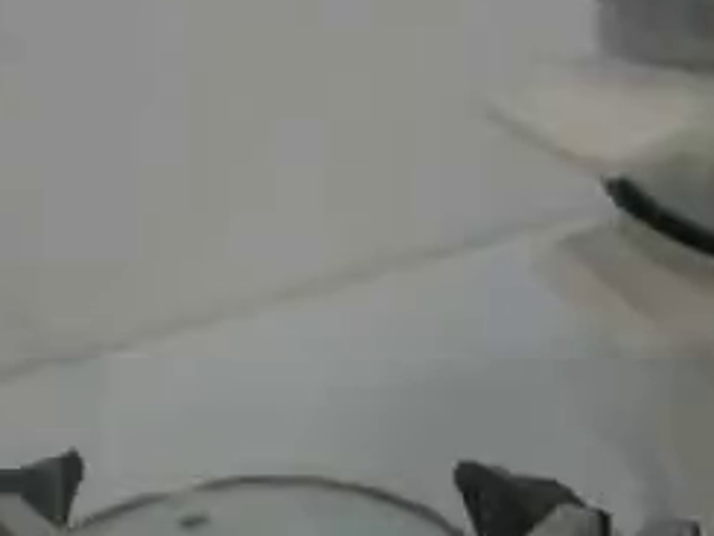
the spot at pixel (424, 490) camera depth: 46 cm
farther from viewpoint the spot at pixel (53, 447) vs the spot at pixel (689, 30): the spot at pixel (53, 447)
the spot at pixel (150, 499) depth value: 50 cm
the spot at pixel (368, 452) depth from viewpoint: 50 cm
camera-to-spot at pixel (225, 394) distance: 58 cm
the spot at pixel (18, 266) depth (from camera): 64 cm
